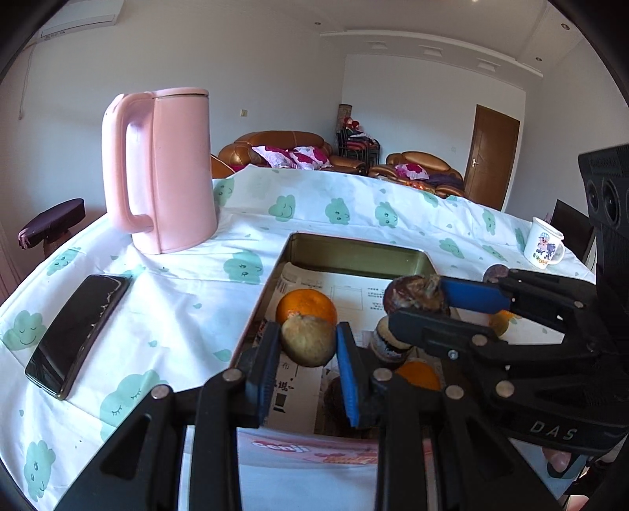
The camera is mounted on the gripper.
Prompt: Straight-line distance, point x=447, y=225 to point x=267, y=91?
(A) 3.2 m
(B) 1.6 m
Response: (A) 3.2 m

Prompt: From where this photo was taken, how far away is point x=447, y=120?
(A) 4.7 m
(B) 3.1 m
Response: (B) 3.1 m

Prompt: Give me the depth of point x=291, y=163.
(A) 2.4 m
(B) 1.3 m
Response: (A) 2.4 m

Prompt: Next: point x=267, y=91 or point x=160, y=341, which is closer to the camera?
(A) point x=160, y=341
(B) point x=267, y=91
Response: (A) point x=160, y=341

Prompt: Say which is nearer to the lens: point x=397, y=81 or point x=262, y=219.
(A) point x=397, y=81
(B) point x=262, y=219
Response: (B) point x=262, y=219

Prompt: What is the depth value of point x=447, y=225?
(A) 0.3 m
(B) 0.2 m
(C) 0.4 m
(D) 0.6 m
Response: (C) 0.4 m

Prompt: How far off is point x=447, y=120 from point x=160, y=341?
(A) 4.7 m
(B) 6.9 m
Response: (A) 4.7 m

